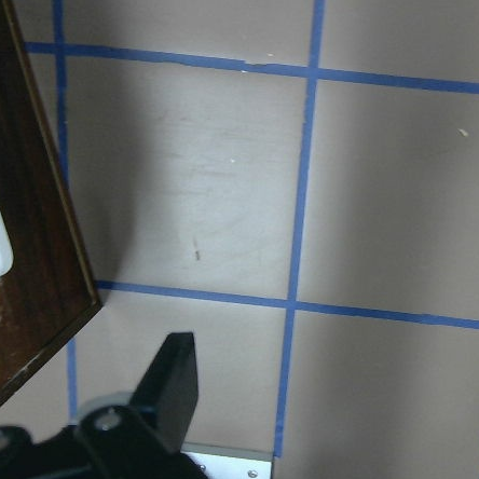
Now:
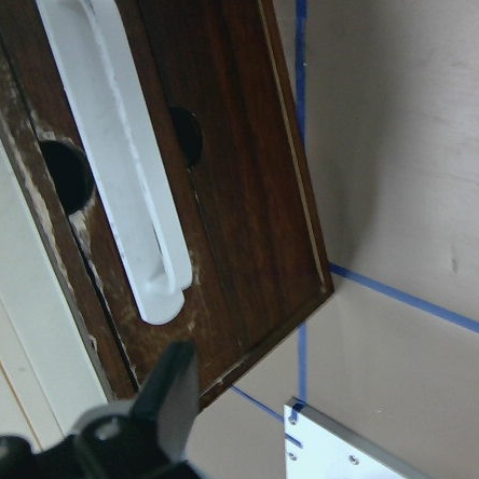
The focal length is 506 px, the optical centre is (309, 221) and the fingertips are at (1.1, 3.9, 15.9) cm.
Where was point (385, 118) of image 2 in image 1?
[136, 157]
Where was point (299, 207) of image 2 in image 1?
[68, 233]
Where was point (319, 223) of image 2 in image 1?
[85, 247]
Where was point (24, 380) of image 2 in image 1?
out of view
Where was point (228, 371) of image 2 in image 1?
[30, 361]
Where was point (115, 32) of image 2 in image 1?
out of view
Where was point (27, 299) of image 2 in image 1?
out of view
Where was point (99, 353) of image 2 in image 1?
out of view
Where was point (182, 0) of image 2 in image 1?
out of view
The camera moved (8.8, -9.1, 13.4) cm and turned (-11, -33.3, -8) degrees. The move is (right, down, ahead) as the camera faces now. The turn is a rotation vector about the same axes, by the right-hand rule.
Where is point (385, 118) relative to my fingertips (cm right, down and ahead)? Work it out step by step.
Same point in image 1: (136, 157)
Lens distortion: small
Without the rotation = (136, 157) rotated by (11, 33.3, 8) degrees = (457, 51)
Shift in x = 457 - 385 = 72 px
Pixels from centre = 457 - 309 = 148 px
Depth = (focal length * move right - pixels from centre * move ahead) / shift = (506 * 8.8 - 148 * 13.4) / 72 = (4452.8 - 1983.2) / 72 = 2469.6 / 72 = 34.3 cm
Right of the camera = (x - centre x) * depth / focal length = (385 - 309) * 34.3 / 506 = 5.2 cm
Down from the camera = (y - centre y) * depth / focal length = (118 - 221) * 34.3 / 506 = -7.0 cm
Offset = (right, down, depth) - fingertips = (5.2, -7.0, 34.3) - (1.1, 3.9, 15.9) = (4.1, -10.9, 18.4) cm
Would closing now pinch that exact spot? no
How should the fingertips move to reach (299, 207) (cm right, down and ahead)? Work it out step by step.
Same point in image 1: (68, 233)
Lens distortion: small
Without the rotation = (68, 233) rotated by (11, 33.3, 8) degrees = (385, 125)
Shift in x = 385 - 299 = 86 px
Pixels from centre = 385 - 309 = 76 px
Depth = (focal length * move right - pixels from centre * move ahead) / shift = (506 * 8.8 - 76 * 13.4) / 86 = (4452.8 - 1018.4) / 86 = 3434.4 / 86 = 39.9 cm
Right of the camera = (x - centre x) * depth / focal length = (299 - 309) * 39.9 / 506 = -0.8 cm
Down from the camera = (y - centre y) * depth / focal length = (207 - 221) * 39.9 / 506 = -1.1 cm
Offset = (right, down, depth) - fingertips = (-0.8, -1.1, 39.9) - (1.1, 3.9, 15.9) = (-1.9, -5.0, 24.0) cm
Would closing now pinch that exact spot? no
